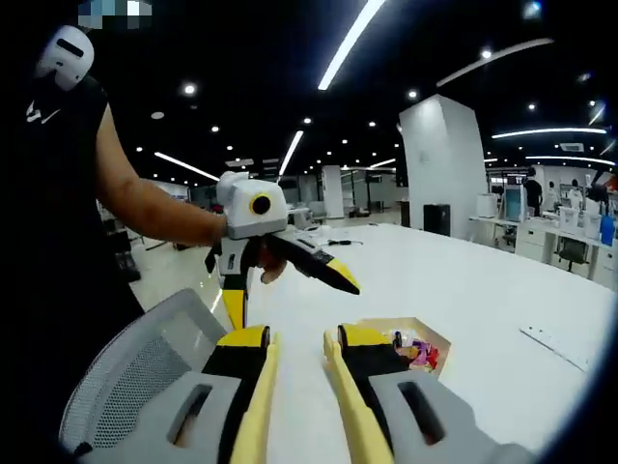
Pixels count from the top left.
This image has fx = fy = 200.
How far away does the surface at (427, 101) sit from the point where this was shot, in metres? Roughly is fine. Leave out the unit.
2.12
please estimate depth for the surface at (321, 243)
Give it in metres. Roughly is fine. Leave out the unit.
1.25
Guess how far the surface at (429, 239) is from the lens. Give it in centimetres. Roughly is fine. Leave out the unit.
111
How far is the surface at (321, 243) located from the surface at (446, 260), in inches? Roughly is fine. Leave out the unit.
29
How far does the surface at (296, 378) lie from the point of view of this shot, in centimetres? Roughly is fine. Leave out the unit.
28
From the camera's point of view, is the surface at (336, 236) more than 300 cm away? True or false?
false
